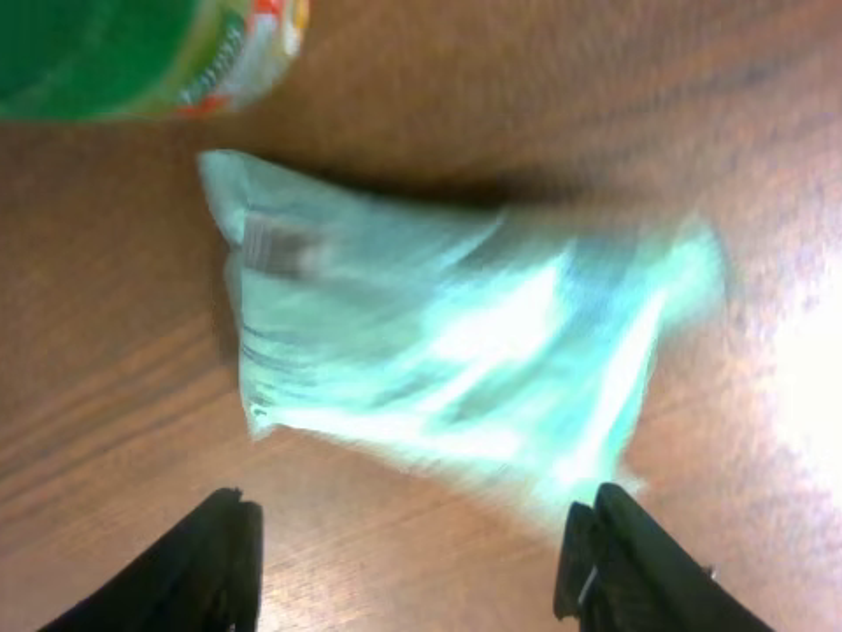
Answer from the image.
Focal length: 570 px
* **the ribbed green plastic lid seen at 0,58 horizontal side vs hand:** Left
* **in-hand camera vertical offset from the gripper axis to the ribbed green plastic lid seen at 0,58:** 7 cm up
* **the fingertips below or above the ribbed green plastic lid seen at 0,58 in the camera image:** Below
